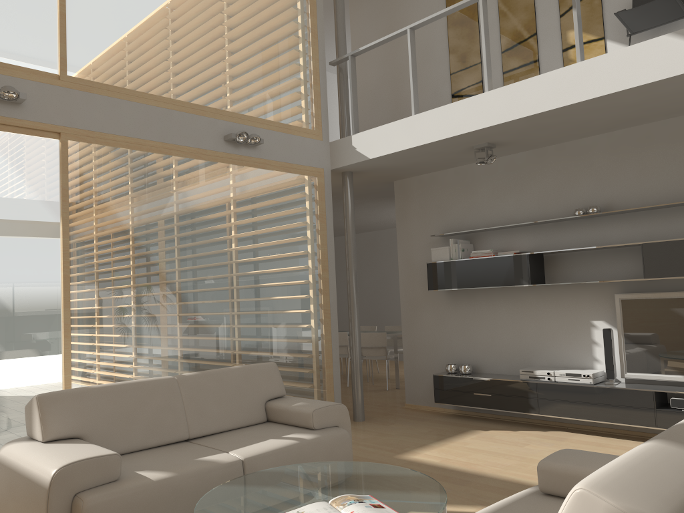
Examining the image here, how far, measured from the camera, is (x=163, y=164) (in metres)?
5.00

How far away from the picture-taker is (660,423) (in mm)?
4741

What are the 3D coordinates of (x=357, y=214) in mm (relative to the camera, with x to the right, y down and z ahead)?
(263, -699, 9925)

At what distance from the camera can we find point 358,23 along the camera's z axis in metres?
7.65

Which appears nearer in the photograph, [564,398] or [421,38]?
[564,398]

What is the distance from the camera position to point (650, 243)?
4819 mm

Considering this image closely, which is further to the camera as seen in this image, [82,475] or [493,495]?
[493,495]

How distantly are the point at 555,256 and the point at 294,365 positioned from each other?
2.74 metres

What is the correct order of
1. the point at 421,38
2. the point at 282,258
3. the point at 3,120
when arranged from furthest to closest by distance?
the point at 421,38 > the point at 282,258 > the point at 3,120

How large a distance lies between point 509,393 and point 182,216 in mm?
3466

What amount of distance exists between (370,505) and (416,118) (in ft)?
12.6

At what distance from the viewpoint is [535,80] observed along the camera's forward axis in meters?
4.70

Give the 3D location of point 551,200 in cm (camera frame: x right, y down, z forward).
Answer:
(203, -54, 574)

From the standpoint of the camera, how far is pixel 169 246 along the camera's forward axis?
195 inches

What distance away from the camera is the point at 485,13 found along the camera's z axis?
5130mm

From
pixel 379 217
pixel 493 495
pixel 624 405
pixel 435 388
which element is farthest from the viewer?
pixel 379 217

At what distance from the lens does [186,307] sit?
503cm

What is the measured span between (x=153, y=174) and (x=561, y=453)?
3.75 m

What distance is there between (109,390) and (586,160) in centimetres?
448

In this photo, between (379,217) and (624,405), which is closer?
(624,405)

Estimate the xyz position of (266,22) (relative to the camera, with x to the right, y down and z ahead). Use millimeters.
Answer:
(-757, -2337, 5912)

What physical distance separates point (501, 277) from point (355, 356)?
1.76 metres

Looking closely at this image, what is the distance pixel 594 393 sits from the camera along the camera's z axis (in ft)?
16.8
